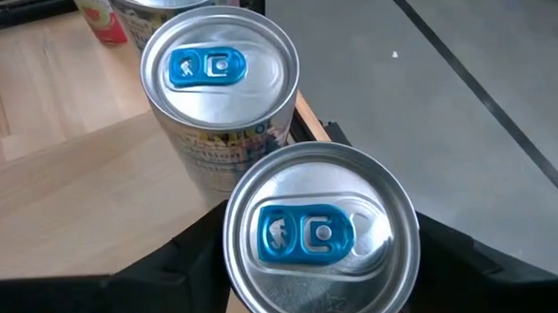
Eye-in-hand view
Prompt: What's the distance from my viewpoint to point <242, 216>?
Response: It's about 80 millimetres away.

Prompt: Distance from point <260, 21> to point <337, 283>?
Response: approx 90 millimetres

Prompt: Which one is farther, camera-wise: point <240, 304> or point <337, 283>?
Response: That would be point <240, 304>.

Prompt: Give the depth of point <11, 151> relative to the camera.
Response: Point <11, 151> sits about 375 millimetres away.

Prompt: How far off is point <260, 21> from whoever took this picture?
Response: I'd estimate 110 millimetres.

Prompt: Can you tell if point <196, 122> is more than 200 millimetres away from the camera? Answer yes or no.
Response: no

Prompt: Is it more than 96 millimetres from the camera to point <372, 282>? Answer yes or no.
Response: no

